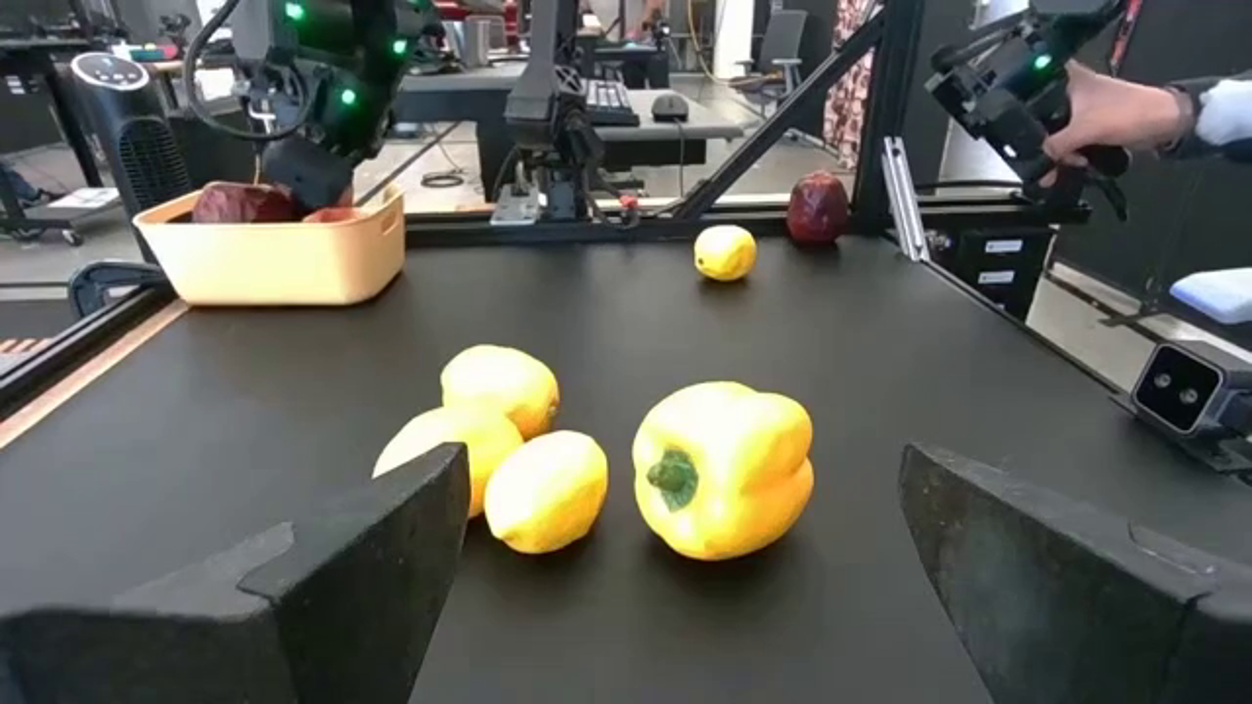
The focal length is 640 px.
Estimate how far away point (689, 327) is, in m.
0.532
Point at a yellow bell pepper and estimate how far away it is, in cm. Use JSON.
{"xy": [718, 452], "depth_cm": 27.6}
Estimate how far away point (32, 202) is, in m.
3.339
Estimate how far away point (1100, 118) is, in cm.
48.7
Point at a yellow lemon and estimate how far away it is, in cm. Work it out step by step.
Location: (550, 482)
Opposite edges: (486, 491), (605, 491)
Size in the image = 605 - 486 = 119 px
Real size ≈ 5.6 cm
Distance = focal length * real size / size in the image = 640 * 5.6 / 119 = 30.1 cm
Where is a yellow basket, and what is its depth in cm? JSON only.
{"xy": [270, 263], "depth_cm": 53.5}
